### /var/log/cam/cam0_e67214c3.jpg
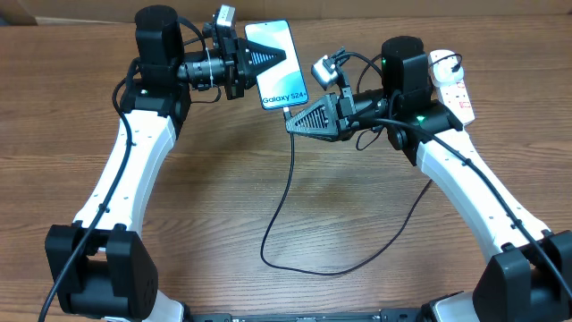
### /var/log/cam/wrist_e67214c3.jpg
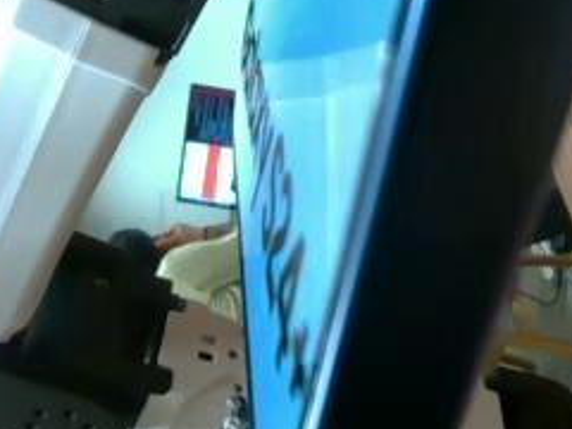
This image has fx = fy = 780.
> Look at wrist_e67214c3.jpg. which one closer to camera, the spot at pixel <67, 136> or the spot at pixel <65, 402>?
the spot at pixel <67, 136>
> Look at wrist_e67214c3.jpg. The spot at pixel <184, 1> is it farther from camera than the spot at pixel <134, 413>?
no
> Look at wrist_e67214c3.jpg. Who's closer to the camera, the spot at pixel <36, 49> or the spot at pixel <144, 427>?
the spot at pixel <36, 49>
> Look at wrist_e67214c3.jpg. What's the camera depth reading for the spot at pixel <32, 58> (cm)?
25.3 centimetres
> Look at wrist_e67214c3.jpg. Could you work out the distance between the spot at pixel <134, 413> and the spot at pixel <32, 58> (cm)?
17.9 centimetres
